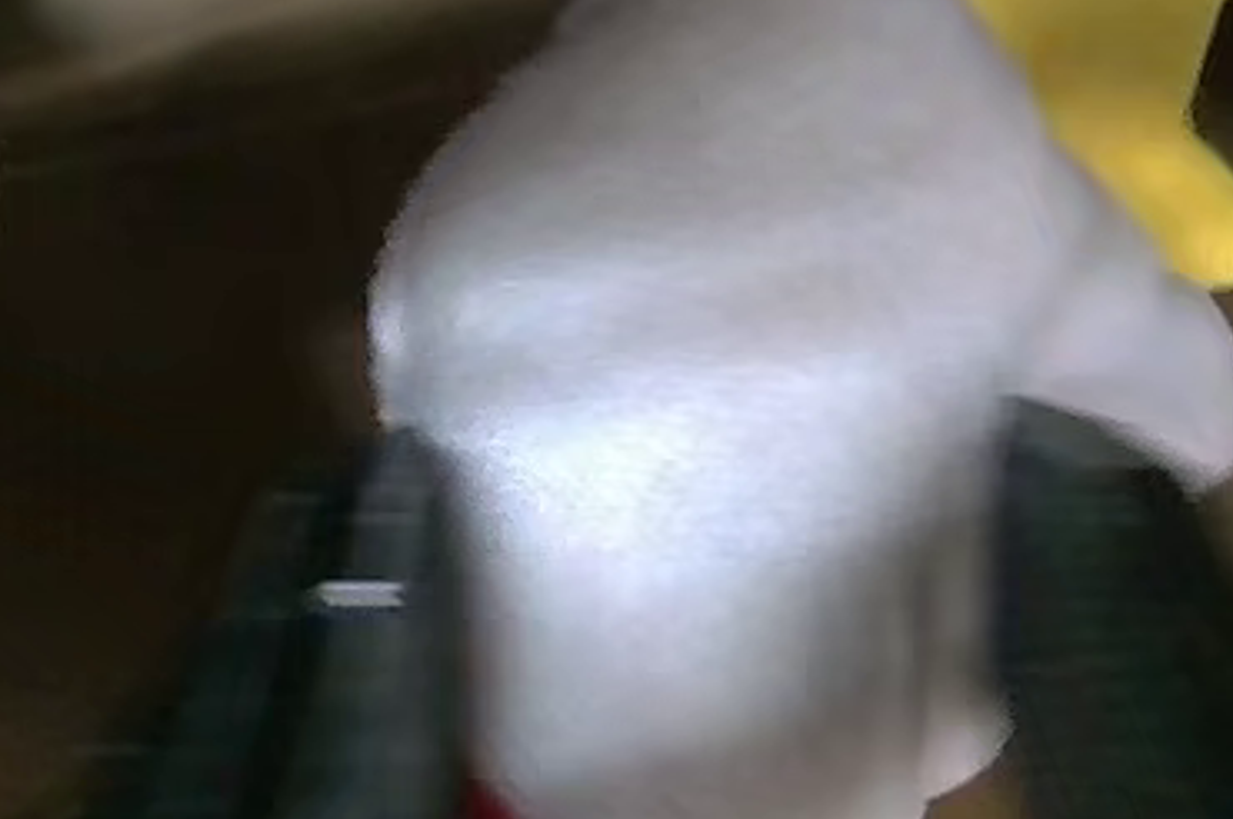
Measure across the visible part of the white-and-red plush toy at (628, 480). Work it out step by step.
Actual size ≈ 5.9 cm
Edges: (381, 257), (962, 781)
Apparent size = √((962 − 381)² + (781 − 257)²) = 782 px
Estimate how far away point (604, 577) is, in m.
0.088
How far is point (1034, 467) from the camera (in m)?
0.090
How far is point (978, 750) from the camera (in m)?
0.095
